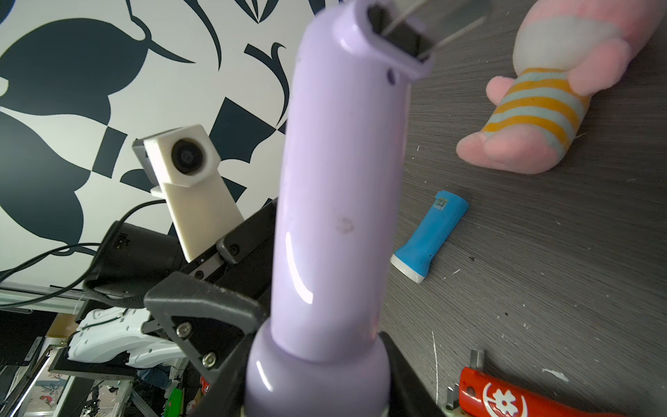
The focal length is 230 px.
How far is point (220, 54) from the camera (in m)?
0.50
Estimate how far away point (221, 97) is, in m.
0.53
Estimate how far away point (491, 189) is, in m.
0.29
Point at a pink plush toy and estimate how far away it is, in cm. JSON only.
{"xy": [580, 39], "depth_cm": 19.6}
